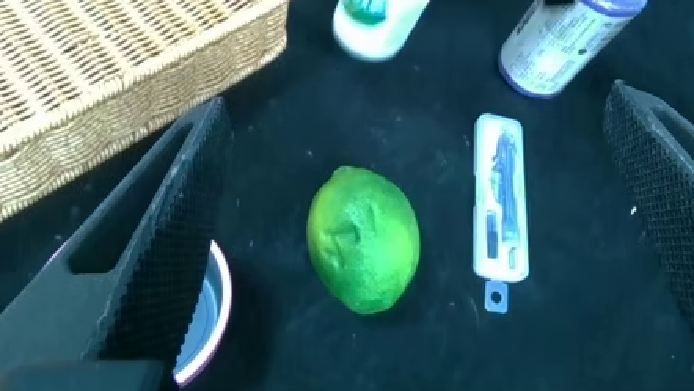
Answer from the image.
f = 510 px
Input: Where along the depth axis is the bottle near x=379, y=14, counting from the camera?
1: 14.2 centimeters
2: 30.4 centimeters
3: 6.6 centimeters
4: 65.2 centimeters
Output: 2: 30.4 centimeters
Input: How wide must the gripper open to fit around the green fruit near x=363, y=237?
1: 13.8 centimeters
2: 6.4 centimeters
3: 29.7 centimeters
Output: 2: 6.4 centimeters
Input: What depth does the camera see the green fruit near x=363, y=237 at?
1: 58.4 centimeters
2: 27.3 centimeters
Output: 2: 27.3 centimeters
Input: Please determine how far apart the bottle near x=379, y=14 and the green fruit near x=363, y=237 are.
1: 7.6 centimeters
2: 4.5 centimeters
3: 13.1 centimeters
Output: 3: 13.1 centimeters
